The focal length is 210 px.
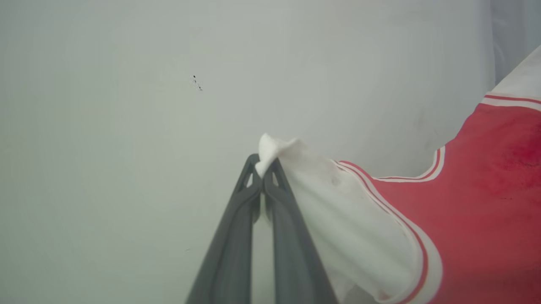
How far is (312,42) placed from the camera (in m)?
0.509

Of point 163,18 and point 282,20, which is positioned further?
point 282,20

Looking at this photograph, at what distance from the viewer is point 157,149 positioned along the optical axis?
44.6 centimetres

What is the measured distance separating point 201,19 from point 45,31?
29.8 cm

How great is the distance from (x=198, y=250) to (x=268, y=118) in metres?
0.368

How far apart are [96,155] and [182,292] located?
0.392m

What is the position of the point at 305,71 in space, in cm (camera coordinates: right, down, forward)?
(8.9, -18.4, 51.6)

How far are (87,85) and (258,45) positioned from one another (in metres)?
0.359

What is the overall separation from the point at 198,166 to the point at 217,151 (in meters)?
0.054

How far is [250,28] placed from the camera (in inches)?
17.96

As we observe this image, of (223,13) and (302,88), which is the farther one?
(302,88)

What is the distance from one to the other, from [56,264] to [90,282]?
8.4cm

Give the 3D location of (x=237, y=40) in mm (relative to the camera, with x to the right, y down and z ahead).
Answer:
(-72, -233, 453)

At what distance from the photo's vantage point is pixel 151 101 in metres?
0.427

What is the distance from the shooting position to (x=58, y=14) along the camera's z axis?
354mm

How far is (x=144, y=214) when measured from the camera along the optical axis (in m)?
0.458

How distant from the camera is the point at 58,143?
387mm

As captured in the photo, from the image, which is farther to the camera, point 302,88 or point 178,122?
point 302,88

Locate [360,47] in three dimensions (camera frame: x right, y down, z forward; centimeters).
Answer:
(24.6, -26.5, 55.1)

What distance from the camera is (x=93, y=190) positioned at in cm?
42.2

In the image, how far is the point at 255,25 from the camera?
0.459m
